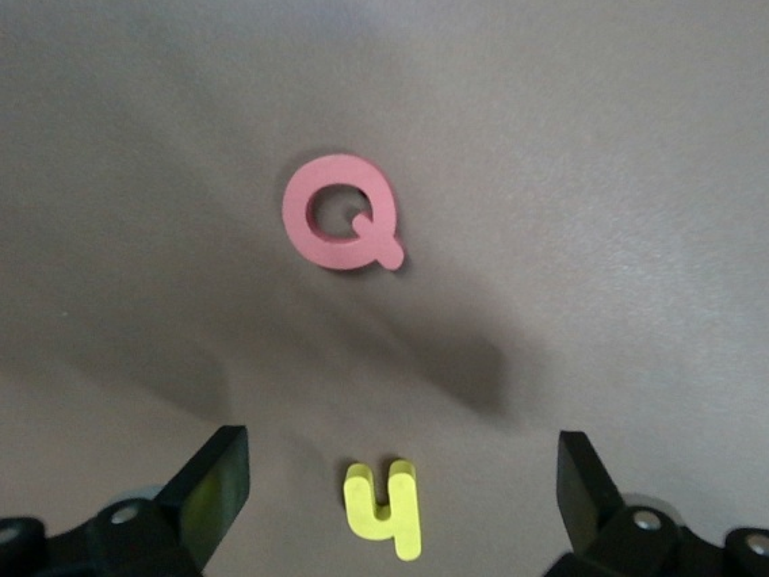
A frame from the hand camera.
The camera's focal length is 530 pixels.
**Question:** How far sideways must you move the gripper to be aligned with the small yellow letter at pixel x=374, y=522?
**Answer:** Left by 0.010m.

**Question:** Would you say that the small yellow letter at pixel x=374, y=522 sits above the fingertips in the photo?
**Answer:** No.

